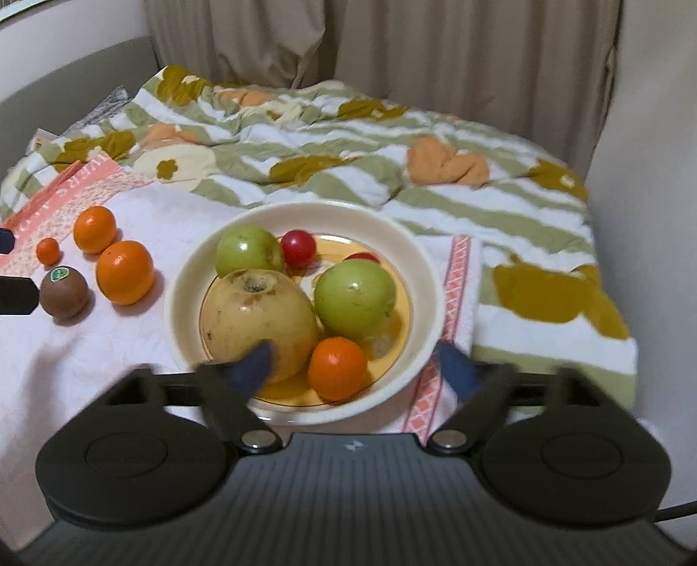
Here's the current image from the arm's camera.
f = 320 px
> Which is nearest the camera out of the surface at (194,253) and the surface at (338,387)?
The surface at (338,387).
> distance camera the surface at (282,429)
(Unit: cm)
18 cm.
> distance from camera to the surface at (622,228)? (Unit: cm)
67 cm.
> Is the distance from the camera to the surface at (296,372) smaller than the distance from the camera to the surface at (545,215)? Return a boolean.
True
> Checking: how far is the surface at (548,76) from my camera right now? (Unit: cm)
91 cm.
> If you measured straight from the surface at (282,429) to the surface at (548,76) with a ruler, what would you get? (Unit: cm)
135 cm.
